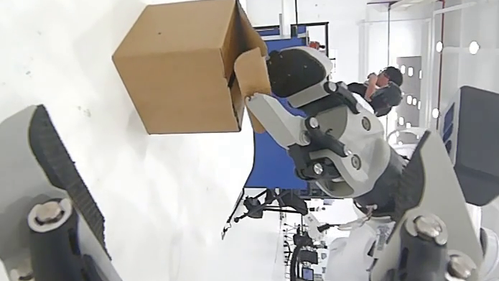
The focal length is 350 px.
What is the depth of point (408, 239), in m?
0.075
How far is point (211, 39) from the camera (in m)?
0.232
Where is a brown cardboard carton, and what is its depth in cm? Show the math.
Location: (190, 62)
Endpoints: (120, 75), (264, 60)
Size in pixels = √((264 - 120)² + (75 - 60)²) = 145 px
Real size ≈ 10.5 cm
Distance = focal length · real size / size in pixels = 350 · 10.5 / 145 = 25.3 cm
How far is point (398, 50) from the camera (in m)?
6.293
